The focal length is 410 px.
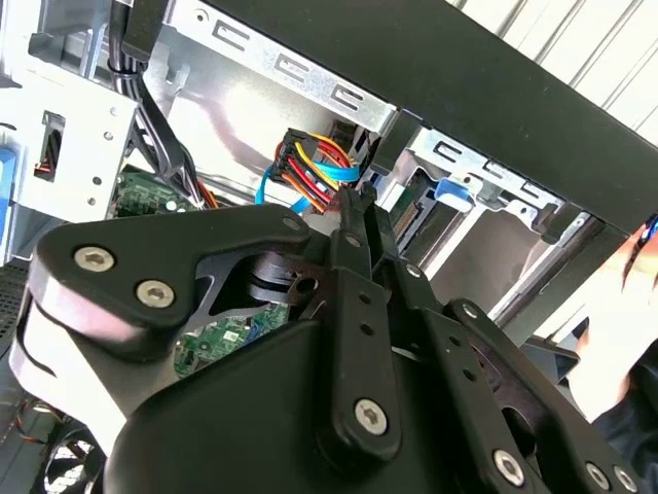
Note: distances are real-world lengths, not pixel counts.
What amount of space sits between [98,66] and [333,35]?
0.120 metres

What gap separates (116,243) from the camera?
7.6 centimetres

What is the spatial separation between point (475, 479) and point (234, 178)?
30.6cm

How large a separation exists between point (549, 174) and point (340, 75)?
3.78 inches

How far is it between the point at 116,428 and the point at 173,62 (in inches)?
8.80

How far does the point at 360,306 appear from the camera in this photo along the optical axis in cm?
8.9

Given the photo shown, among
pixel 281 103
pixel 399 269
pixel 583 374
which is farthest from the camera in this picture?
pixel 583 374

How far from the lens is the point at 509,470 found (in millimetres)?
65

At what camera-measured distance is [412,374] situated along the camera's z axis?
8.8cm

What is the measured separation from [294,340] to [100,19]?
16.6 cm

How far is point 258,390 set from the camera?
68 millimetres

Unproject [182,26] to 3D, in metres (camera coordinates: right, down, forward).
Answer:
(-0.047, -0.070, 0.130)

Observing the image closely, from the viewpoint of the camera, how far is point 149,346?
0.222 feet

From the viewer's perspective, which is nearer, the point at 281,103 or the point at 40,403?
the point at 281,103

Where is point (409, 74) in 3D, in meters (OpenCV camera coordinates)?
(0.029, -0.059, 0.141)

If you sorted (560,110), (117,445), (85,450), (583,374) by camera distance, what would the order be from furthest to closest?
(583,374)
(85,450)
(560,110)
(117,445)

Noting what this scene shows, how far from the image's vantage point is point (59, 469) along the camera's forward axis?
33.3cm

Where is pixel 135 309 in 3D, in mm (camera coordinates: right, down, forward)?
(-31, 10, 66)

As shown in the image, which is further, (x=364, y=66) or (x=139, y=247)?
(x=364, y=66)

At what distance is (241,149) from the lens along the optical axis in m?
0.325

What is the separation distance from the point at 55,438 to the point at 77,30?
34.5cm

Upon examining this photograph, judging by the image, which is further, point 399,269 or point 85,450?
point 85,450

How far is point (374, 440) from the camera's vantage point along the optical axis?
60mm
